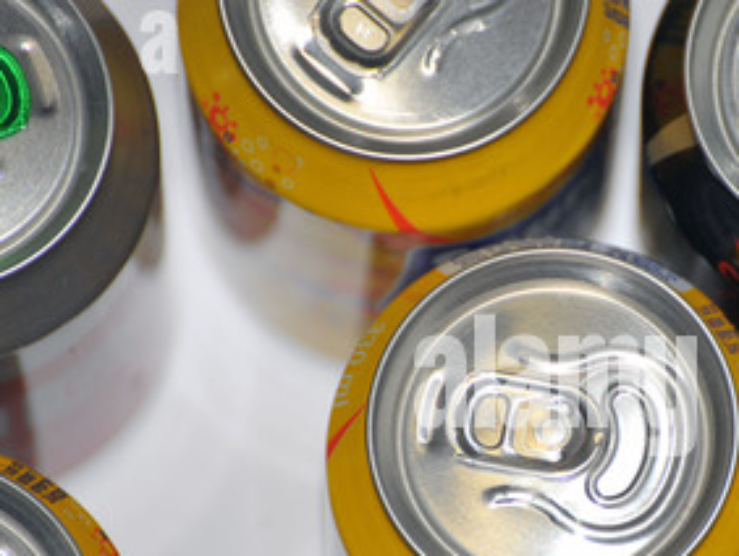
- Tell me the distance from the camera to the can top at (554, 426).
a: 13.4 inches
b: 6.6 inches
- a: 13.4 inches
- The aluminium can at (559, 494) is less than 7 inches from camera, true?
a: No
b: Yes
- a: No
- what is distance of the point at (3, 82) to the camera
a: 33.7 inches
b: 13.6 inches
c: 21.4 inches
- b: 13.6 inches
